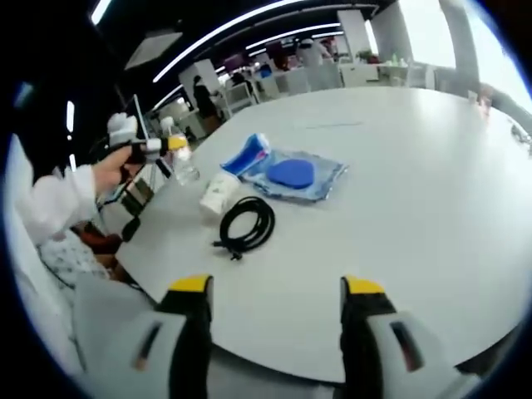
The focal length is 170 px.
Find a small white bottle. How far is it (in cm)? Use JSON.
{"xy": [219, 191], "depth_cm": 31.6}
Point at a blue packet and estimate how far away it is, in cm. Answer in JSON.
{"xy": [291, 174], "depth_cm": 34.1}
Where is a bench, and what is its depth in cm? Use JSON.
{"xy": [416, 191], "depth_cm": 21.9}
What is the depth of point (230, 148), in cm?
59.7
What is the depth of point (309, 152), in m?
0.398
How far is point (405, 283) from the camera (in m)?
0.143
